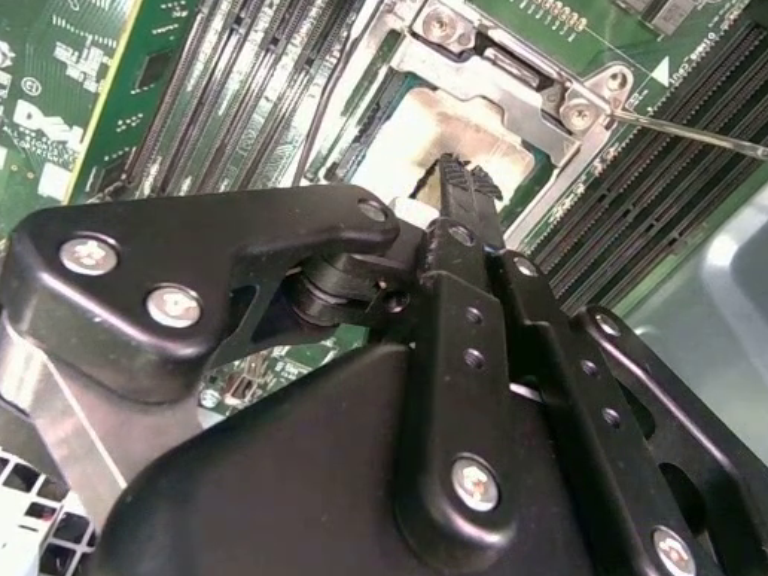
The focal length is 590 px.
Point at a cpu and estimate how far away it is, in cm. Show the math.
Location: (420, 131)
Opposite edges: (371, 144), (520, 140)
Apparent span = √((520 − 371)² + (144 − 140)²) = 149 px
Real span ≈ 4.2 cm
Depth = focal length × real span / apparent span = 590 × 4.2 / 149 = 16.6 cm
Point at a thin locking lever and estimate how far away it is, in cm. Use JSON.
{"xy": [744, 148], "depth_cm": 17.0}
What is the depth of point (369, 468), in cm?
6.5
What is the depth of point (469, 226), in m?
0.138
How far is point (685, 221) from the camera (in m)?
0.187
